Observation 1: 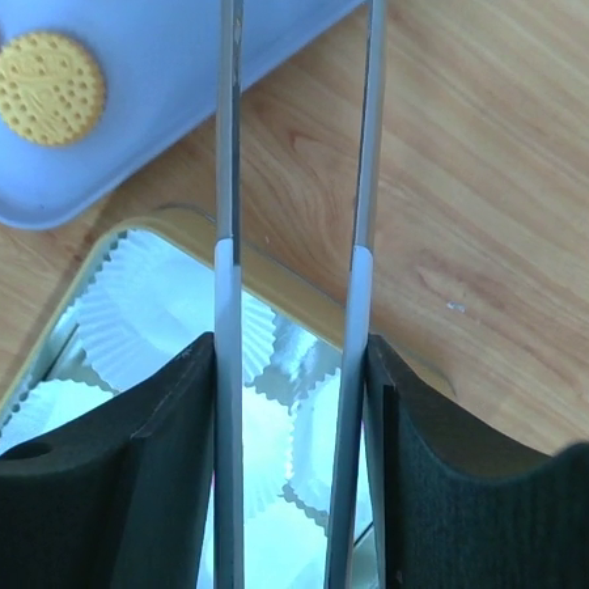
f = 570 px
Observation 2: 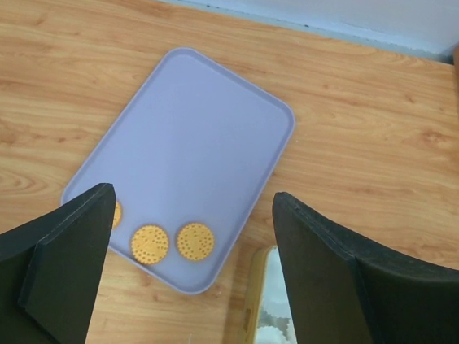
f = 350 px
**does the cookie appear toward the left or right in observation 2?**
Left.

